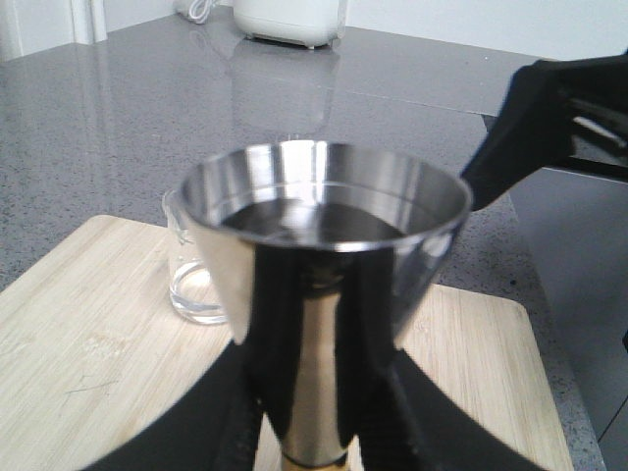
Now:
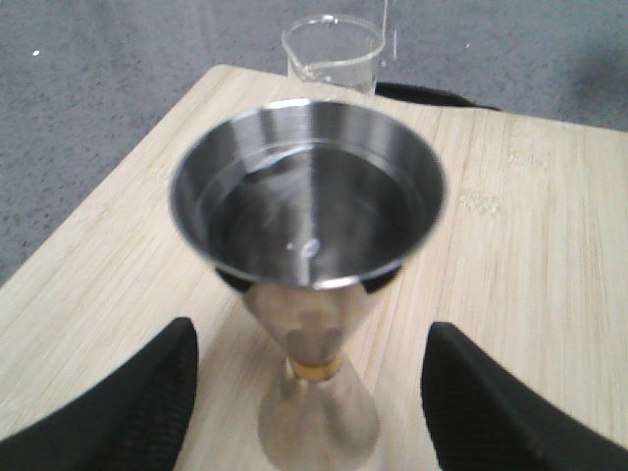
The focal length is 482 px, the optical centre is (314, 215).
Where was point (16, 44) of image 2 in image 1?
out of view
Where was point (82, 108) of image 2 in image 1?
out of view
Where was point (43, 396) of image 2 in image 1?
out of view
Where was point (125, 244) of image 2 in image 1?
out of view
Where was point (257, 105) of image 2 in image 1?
[137, 260]
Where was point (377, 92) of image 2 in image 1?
hidden
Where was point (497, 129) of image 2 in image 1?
hidden
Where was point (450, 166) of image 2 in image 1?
hidden
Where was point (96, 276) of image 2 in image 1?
out of view
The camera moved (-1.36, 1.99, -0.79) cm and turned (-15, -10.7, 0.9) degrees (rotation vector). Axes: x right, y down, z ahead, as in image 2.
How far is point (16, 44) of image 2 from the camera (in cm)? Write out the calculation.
Match in image 1: out of view, so can't triangulate
Depth by eye ≈ 39.3 cm
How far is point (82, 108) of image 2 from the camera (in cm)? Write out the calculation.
Match in image 1: out of view, so can't triangulate
Depth by eye ≈ 33.0 cm
